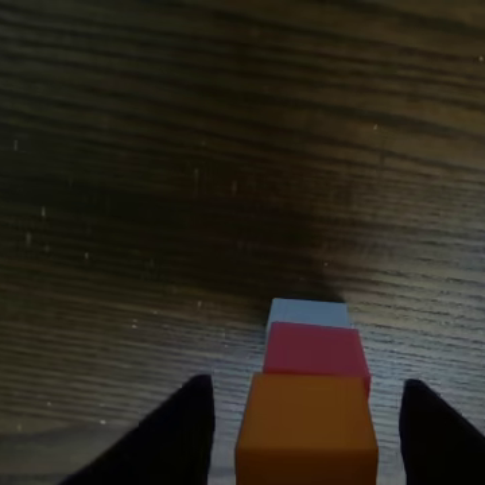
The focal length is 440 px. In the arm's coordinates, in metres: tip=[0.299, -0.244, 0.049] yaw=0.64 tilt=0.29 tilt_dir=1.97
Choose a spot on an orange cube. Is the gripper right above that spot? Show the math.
Orange cube: pixel (306, 445)
Going straight down, the gripper lands at: (302, 405)
Error right in the picture ≈ 0.000 m
Error up in the picture ≈ 0.005 m (measured parallel to the ground, though from here the point appears below the landing spot)
Picture right, in the arm's axes = (cos(yaw), sin(yaw)) = (cos(0.64), sin(0.64)) = (0.802, 0.597)
Picture up, in the arm's axes = (-sin(yaw), cos(yaw)) = (-0.597, 0.802)
Move = error right × picture right + error up × picture up = 0.000 × (0.802, 0.597) + 0.005 × (-0.597, 0.802) = (-0.003, 0.004) m
Target = tip + move = (0.299, -0.244) + (-0.003, 0.004) = (0.296, -0.240) m
Distance to move = √((-0.003)² + 0.004²) = 0.005 m
Lined up (within 0.02 m)? 0.005 < 0.02, so yes
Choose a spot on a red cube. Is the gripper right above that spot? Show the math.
Red cube: pixel (309, 349)
Going straight down, the gripper lands at: (302, 405)
Error right in the picture ≈ 0.001 m
Error up in the picture ≈ 0.007 m
Picture right, in the arm's axes = (cos(yaw), sin(yaw)) = (cos(0.64), sin(0.64)) = (0.802, 0.597)
Picture up, in the arm's axes = (-sin(yaw), cos(yaw)) = (-0.597, 0.802)
Move = error right × picture right + error up × picture up = 0.001 × (0.802, 0.597) + 0.007 × (-0.597, 0.802) = (-0.003, 0.006) m
Target = tip + move = (0.299, -0.244) + (-0.003, 0.006) = (0.296, -0.238) m
Distance to move = √((-0.003)² + 0.006²) = 0.007 m
Lined up (within 0.02 m)? 0.007 < 0.02, so yes
